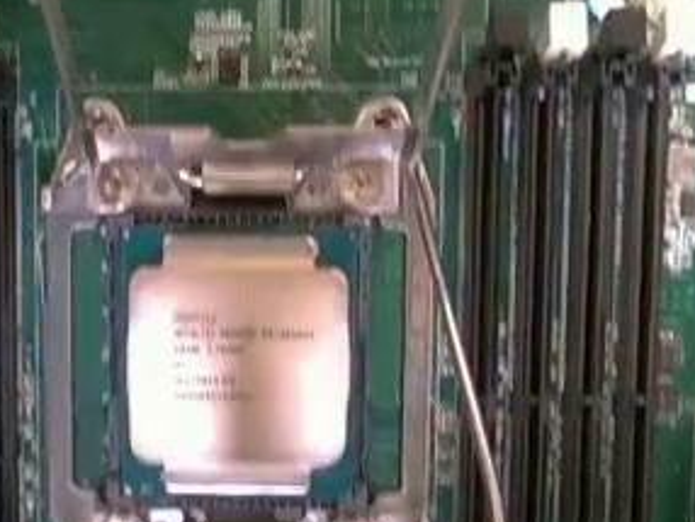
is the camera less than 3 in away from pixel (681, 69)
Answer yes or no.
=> no
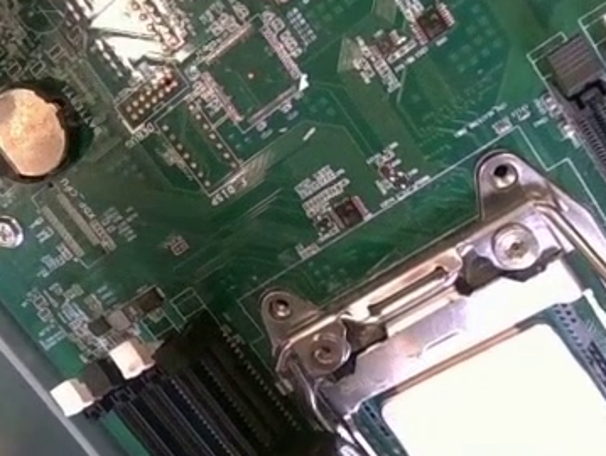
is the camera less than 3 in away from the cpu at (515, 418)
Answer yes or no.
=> no
